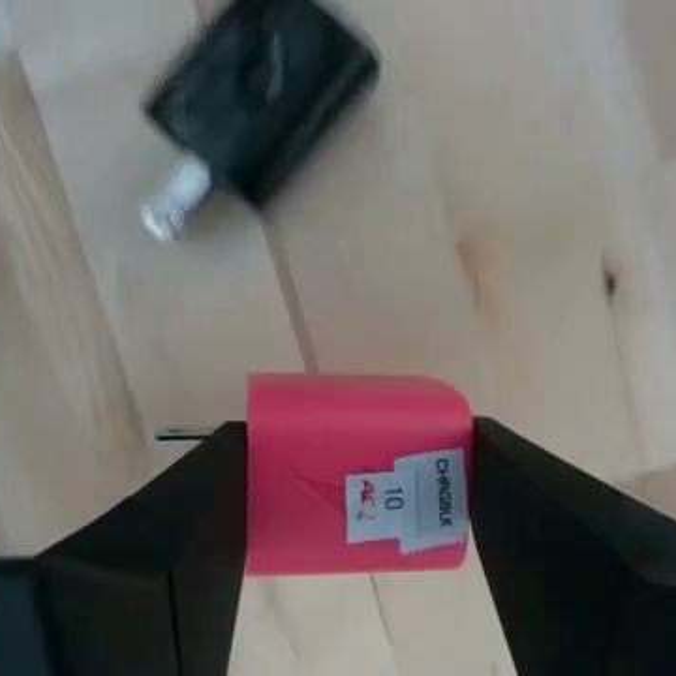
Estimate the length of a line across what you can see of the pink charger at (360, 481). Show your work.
Actual span: about 3.4 cm
Edge pixels: (360, 376), (360, 571)
Span in the image = 571 - 376 = 195 px
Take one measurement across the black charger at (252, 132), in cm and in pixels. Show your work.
Actual span: about 3.0 cm
Edge pixels: (177, 64), (294, 170)
Span in the image = sqrt((294 - 177)^2 + (170 - 64)^2) = 158 px
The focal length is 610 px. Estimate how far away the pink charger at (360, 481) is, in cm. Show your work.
Distance from the camera = focal length * actual span / span in the image = 610 * 3.4 / 195 = 10.6 cm
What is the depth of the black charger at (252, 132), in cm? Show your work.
Distance from the camera = focal length * actual span / span in the image = 610 * 3.0 / 158 = 11.6 cm
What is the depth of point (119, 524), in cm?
6.8
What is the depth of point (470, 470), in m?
0.101
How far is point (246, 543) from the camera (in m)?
0.096
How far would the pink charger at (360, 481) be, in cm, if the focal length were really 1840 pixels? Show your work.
Distance from the camera = focal length * actual span / span in the image = 1840 * 3.4 / 195 = 32.1 cm
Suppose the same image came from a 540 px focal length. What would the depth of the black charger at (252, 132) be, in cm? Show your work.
Distance from the camera = focal length * actual span / span in the image = 540 * 3.0 / 158 = 10.3 cm
